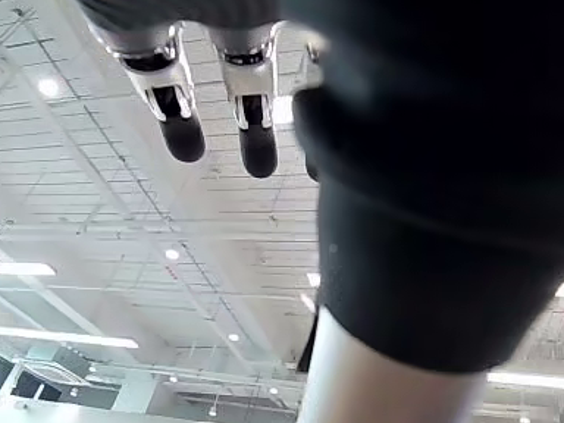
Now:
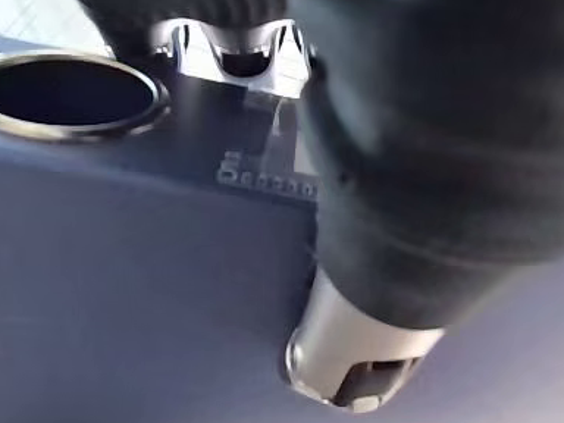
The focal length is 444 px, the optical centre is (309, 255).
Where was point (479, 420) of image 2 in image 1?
out of view
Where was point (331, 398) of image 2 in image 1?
on the gripper
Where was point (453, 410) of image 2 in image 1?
out of view
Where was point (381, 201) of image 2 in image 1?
on the gripper
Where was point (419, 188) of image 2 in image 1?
on the gripper
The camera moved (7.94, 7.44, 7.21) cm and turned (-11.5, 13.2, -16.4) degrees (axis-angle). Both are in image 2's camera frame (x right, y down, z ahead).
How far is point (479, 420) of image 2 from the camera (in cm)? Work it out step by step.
In image 1: out of view, so can't triangulate
Estimated depth ≈ 15.4 cm
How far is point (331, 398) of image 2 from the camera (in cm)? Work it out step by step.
In image 1: it moves with the camera, so can't triangulate
Estimated depth ≈ 11.3 cm
